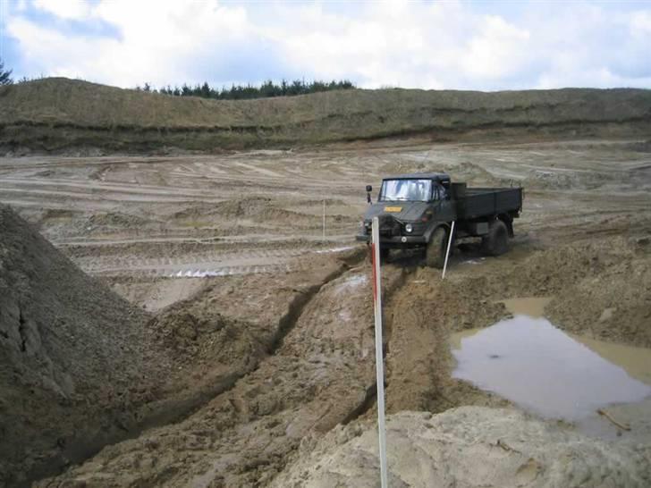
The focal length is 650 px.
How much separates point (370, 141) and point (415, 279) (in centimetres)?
2722

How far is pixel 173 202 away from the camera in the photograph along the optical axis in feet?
66.7

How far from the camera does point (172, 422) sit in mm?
6449

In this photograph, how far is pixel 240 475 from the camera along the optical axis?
536 cm

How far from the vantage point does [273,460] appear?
5.58 metres

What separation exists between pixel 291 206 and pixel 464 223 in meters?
7.29

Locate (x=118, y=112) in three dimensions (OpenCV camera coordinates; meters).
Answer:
(-11.05, -7.04, 34.72)

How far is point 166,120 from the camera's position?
116ft

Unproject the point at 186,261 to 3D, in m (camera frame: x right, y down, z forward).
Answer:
(-3.07, 0.39, 14.38)

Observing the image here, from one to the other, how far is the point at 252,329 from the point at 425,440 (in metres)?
4.24

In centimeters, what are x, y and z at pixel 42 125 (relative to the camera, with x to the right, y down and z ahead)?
(-1363, -570, 3131)

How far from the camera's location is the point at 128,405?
20.4 ft

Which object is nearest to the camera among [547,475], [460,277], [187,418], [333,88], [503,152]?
[547,475]

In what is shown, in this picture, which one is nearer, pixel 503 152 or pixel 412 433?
pixel 412 433

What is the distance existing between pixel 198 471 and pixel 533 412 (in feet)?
11.9

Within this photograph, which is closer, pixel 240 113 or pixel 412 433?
pixel 412 433

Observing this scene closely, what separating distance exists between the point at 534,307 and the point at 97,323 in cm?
718

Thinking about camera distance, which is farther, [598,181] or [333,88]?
[333,88]

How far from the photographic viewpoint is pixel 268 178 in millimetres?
25281

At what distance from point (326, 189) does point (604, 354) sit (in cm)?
1493

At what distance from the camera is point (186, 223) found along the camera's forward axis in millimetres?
18406

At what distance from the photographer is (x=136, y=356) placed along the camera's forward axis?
7031mm

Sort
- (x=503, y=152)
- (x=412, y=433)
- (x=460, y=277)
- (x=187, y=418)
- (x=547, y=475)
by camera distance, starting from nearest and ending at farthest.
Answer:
(x=547, y=475) < (x=412, y=433) < (x=187, y=418) < (x=460, y=277) < (x=503, y=152)
